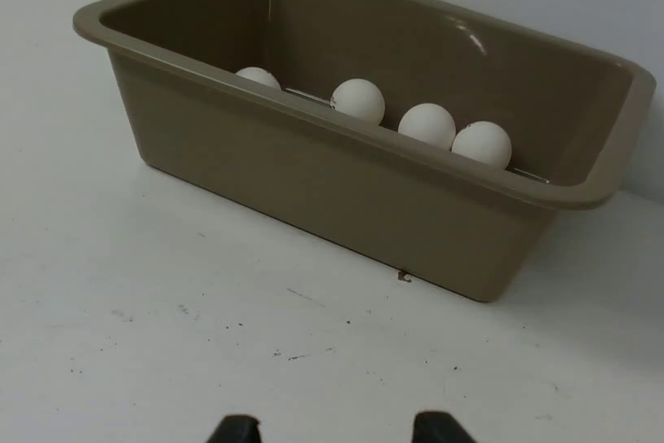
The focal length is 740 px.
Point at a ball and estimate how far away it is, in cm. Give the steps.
Pixel: (427, 123)
Edge pixels: (405, 114), (455, 132)
Size in the image = sqrt((455 - 405)^2 + (132 - 114)^2) = 53 px
Real size: about 3.6 cm
Depth = focal length * real size / size in the image = 740 * 3.6 / 53 = 50.3 cm
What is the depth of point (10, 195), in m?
0.436
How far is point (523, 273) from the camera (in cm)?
44.8
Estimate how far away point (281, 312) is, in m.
0.388
